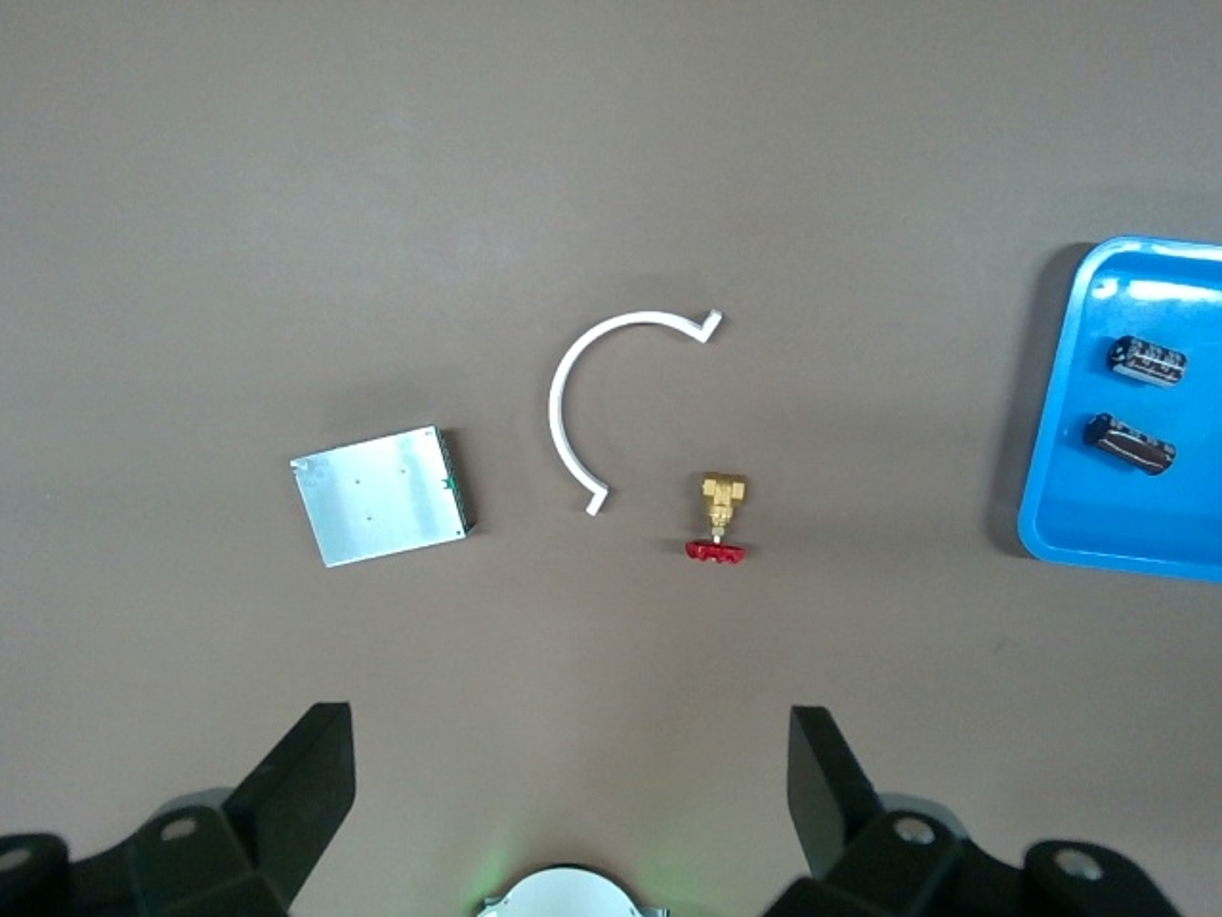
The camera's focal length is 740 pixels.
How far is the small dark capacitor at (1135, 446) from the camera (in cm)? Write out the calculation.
True size ≈ 6.9 cm
Edges: (1087, 424), (1170, 463)
Size in the image = √((1170 - 1087)² + (463 - 424)²) = 92 px
Depth = focal length · true size / size in the image = 740 · 6.9 / 92 = 55.5 cm
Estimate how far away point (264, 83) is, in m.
0.595
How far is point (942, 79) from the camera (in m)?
0.570
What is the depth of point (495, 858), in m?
0.735
